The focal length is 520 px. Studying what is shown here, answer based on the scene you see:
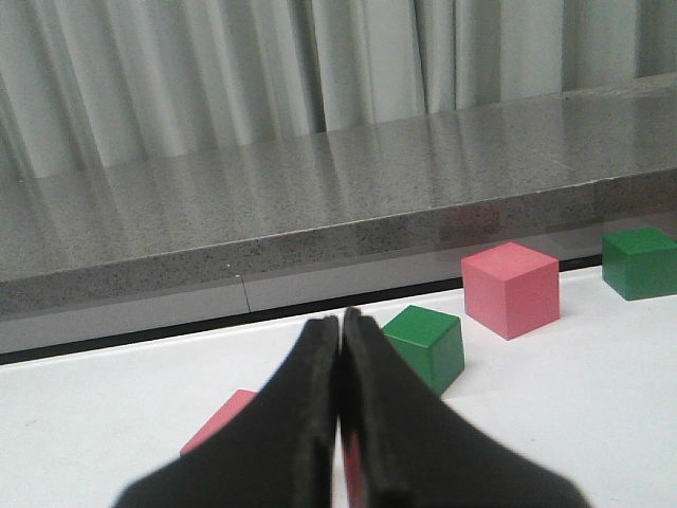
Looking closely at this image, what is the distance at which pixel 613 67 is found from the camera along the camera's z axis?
44.64 inches

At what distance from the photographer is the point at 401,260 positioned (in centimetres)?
55.6

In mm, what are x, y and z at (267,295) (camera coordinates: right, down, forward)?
(-79, 71, 568)

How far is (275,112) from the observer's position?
3.719 ft

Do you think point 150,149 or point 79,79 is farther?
point 150,149

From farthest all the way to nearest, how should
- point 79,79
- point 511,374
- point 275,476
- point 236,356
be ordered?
1. point 79,79
2. point 236,356
3. point 511,374
4. point 275,476

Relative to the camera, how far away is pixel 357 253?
54.4 centimetres

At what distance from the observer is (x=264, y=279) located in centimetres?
55.9

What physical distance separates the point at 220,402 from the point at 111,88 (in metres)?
0.863

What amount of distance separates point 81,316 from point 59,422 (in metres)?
0.130

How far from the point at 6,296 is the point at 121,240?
0.124 metres

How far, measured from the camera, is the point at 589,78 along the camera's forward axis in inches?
45.42

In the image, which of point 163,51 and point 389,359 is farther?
point 163,51

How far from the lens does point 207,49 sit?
108.0 cm

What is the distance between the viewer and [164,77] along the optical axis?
1061 millimetres

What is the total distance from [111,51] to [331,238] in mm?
805

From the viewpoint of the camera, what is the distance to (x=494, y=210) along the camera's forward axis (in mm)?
530

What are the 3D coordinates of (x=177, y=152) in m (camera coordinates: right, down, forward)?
(-0.349, -0.167, 1.121)

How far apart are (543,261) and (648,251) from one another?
9.7cm

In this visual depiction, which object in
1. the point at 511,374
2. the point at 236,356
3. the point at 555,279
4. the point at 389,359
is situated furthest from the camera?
the point at 236,356

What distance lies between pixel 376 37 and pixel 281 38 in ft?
0.627

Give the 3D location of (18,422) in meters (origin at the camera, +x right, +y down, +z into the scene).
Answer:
(-0.288, 0.172, 0.468)

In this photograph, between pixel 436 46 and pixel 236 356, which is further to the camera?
pixel 436 46
